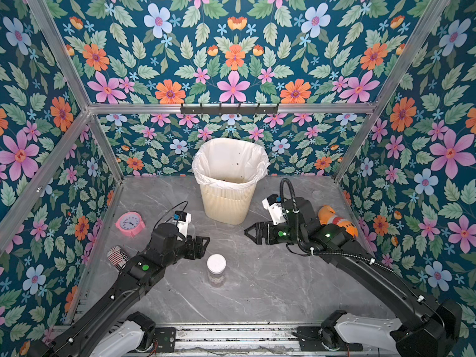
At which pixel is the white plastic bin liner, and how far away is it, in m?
(229, 163), 0.993 m
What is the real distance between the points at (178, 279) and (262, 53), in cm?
88.1
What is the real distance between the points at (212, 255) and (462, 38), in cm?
95.4
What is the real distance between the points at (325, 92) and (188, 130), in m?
0.59
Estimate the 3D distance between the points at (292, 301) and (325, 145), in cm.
74.1
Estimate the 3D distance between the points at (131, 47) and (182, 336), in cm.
99.7
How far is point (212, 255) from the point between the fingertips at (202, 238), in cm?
6.7
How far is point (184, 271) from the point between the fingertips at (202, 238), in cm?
21.4
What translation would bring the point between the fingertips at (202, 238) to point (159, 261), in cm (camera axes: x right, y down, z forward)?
-9.6, 2.4, -19.8
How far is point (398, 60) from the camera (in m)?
0.82
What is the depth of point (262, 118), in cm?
100.5
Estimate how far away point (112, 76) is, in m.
0.85
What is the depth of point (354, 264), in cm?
48.2
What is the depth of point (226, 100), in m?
0.94
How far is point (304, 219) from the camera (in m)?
0.56
